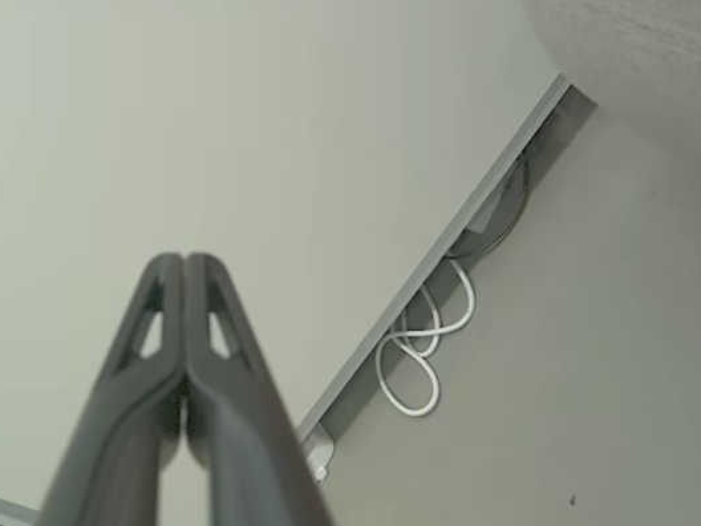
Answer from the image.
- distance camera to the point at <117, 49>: 64 cm
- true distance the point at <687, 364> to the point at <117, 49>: 60 cm
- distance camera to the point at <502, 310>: 84 cm
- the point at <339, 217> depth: 81 cm
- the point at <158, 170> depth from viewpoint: 71 cm
